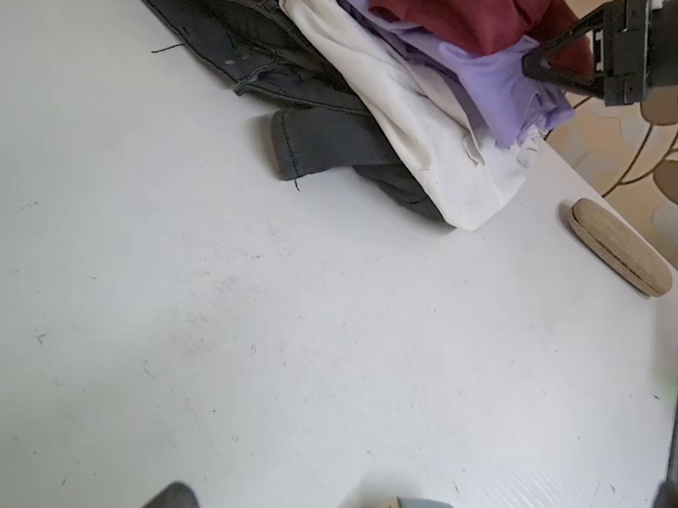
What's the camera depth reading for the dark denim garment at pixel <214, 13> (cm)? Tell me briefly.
Roughly 47.5 cm.

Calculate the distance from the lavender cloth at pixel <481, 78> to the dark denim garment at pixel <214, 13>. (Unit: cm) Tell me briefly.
Roughly 27.2 cm in a straight line.

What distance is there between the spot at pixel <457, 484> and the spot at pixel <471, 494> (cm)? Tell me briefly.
Close to 1.2 cm.

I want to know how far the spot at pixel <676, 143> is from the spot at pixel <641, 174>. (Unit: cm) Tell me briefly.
Just about 6.6 cm.

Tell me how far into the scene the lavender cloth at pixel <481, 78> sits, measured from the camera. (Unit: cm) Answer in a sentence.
I'd estimate 37.5 cm.

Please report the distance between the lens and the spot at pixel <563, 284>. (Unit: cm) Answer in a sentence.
It's 47.5 cm away.

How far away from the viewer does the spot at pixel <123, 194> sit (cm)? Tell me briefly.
Close to 34.6 cm.

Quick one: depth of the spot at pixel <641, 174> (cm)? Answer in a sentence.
It's about 65.1 cm away.

